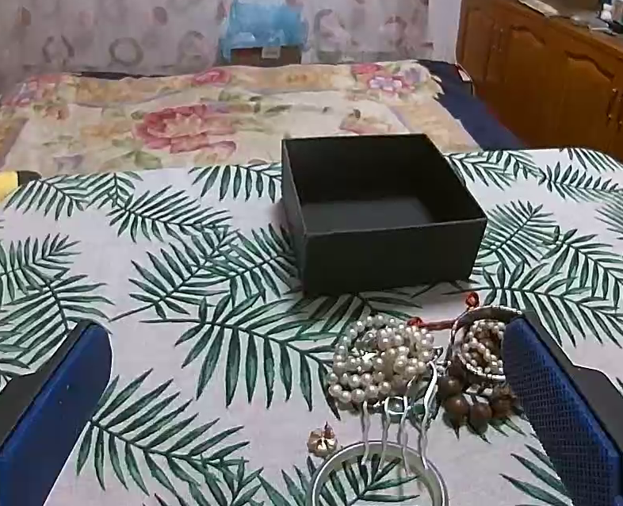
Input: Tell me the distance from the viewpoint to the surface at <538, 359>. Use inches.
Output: About 4 inches from the camera.
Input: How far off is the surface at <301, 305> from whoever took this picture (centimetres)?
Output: 33 centimetres.
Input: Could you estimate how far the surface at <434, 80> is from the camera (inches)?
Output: The surface at <434, 80> sits about 58 inches away.
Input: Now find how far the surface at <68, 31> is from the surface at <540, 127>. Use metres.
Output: Roughly 2.08 metres in a straight line.
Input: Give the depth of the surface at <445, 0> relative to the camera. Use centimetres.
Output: Roughly 209 centimetres from the viewpoint.
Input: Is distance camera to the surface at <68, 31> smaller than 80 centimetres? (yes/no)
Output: no
